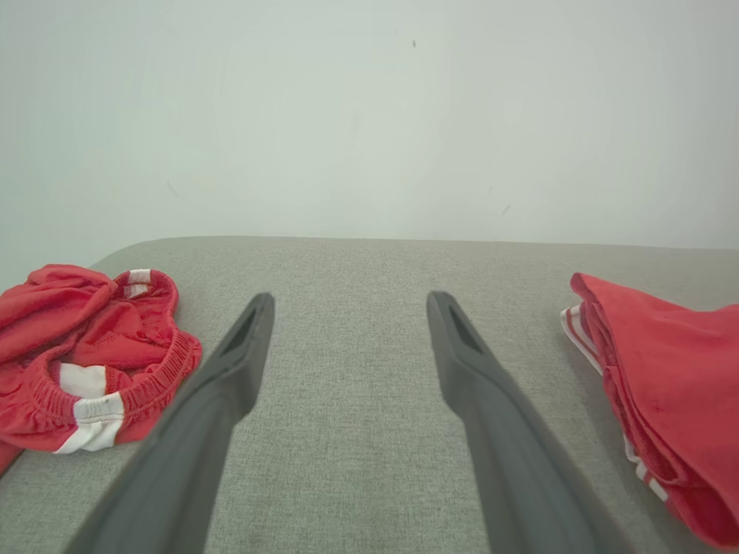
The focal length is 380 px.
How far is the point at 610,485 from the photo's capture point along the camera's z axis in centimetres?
20.5

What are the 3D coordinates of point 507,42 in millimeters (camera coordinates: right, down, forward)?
(205, -349, 570)

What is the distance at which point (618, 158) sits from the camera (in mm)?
647

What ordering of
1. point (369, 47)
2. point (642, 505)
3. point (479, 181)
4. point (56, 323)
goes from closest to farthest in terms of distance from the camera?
point (642, 505)
point (56, 323)
point (369, 47)
point (479, 181)

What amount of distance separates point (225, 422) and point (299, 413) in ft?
0.574

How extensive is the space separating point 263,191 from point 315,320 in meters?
0.407

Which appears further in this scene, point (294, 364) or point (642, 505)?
point (294, 364)

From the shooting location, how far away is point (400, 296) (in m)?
0.358

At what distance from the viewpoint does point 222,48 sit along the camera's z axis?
55.9cm

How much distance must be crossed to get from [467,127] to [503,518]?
25.23 inches

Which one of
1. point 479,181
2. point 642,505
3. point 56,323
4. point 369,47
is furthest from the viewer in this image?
point 479,181

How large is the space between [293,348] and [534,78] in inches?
22.26

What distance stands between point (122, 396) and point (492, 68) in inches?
25.04

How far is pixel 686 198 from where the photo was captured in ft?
2.220

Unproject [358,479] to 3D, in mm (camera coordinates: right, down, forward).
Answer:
(-6, 115, 204)

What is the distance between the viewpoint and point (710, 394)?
0.213 metres

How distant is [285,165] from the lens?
0.637 metres

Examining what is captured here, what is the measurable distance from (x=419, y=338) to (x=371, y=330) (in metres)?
0.041

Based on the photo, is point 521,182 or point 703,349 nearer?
point 703,349

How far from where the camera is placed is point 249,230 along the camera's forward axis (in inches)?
26.87

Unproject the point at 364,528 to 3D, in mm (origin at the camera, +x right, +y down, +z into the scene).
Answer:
(-2, 130, 184)

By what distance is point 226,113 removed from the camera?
1.965 feet

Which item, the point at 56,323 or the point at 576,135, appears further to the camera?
the point at 576,135
